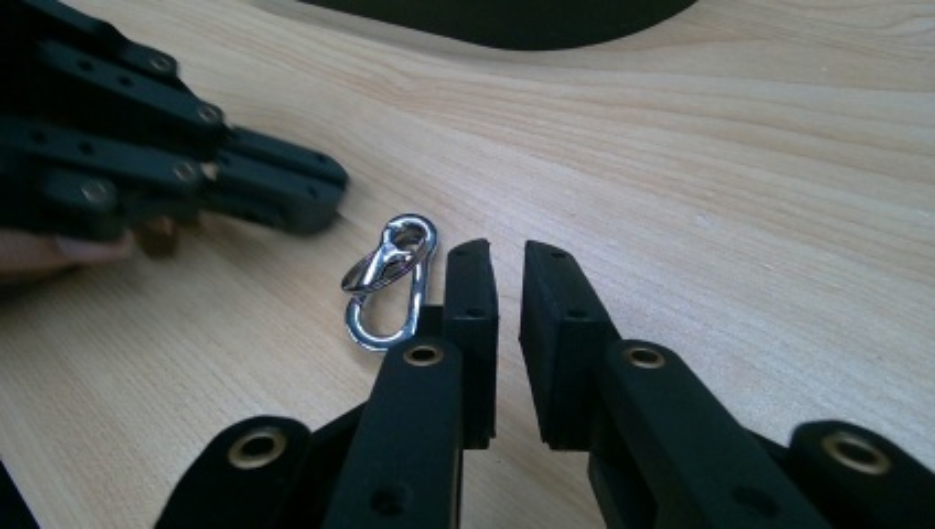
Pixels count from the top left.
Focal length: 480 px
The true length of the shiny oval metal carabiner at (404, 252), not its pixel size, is 4.6 cm.
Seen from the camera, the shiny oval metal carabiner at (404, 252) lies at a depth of 15.4 cm.
